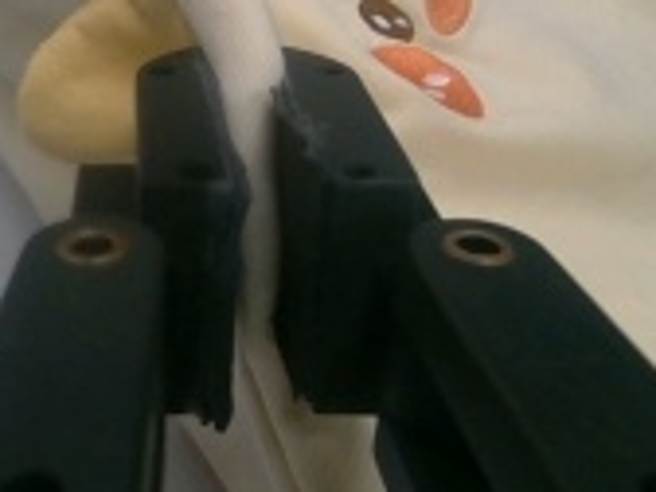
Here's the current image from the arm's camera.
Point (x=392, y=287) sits 91 millimeters from the camera.
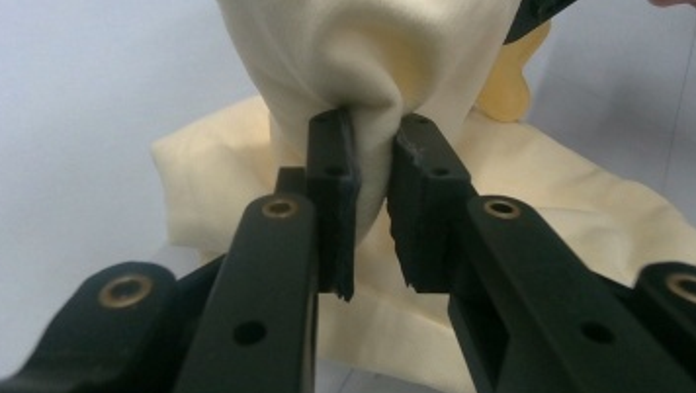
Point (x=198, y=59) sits 224 millimeters from the camera.
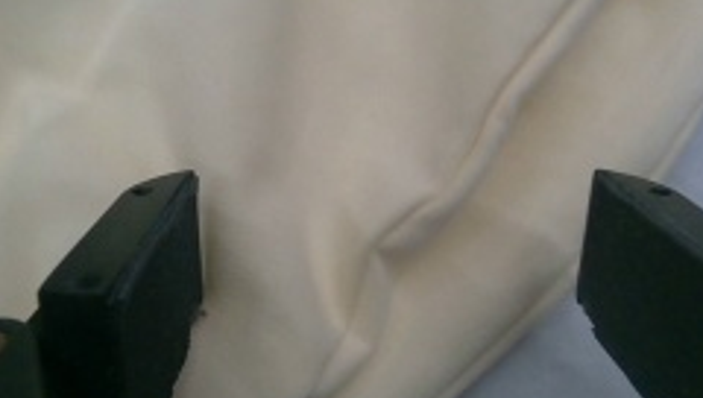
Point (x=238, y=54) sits 126 millimeters from the camera.
